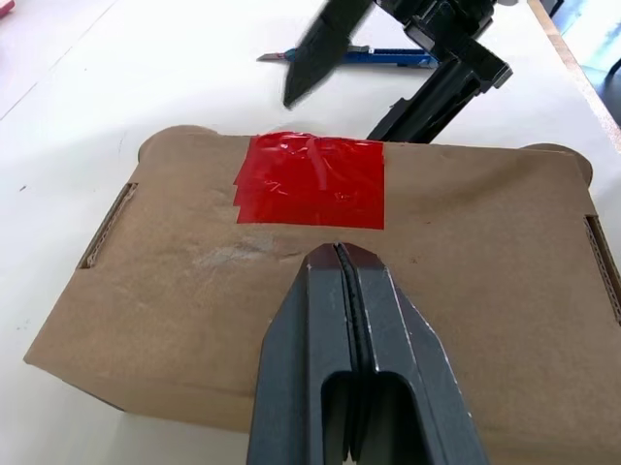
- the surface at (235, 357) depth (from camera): 9.2 cm
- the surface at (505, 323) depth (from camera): 9.6 cm
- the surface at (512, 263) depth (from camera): 10.6 cm
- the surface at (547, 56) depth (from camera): 28.4 cm
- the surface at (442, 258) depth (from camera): 10.8 cm
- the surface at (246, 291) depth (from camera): 10.4 cm
